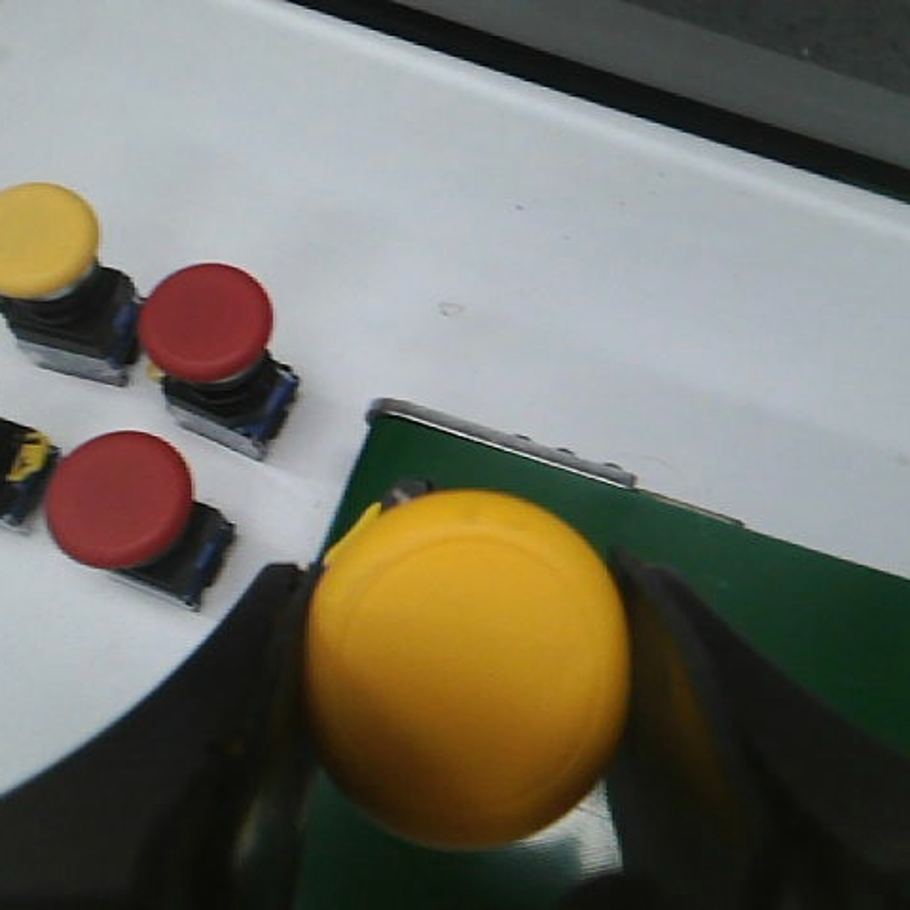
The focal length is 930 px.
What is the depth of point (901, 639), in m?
0.257
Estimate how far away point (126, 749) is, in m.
0.076
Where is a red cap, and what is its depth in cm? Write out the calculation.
Location: (120, 501)
Edge pixels: (48, 499), (192, 499)
Span in the image = 192 − 48 = 144 px
Real span ≈ 3.7 cm
Depth = focal length × real span / span in the image = 930 × 3.7 / 144 = 23.9 cm
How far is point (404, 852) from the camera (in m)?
0.229
